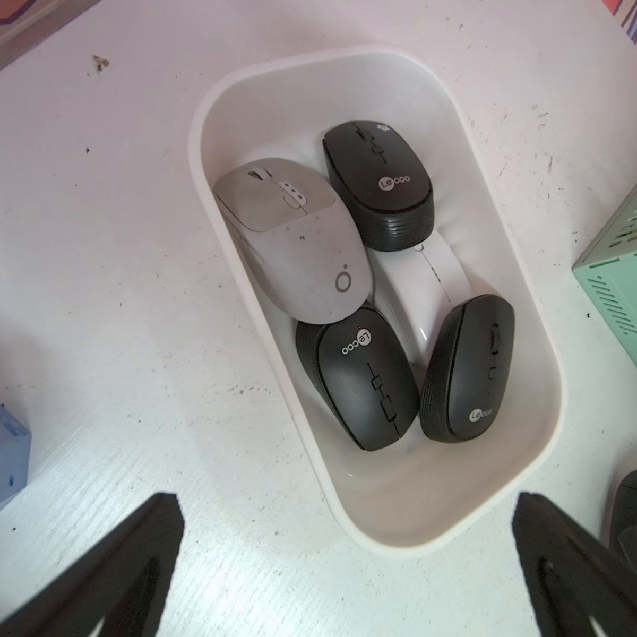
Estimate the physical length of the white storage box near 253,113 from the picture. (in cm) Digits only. 25
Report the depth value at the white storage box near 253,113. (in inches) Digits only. 8
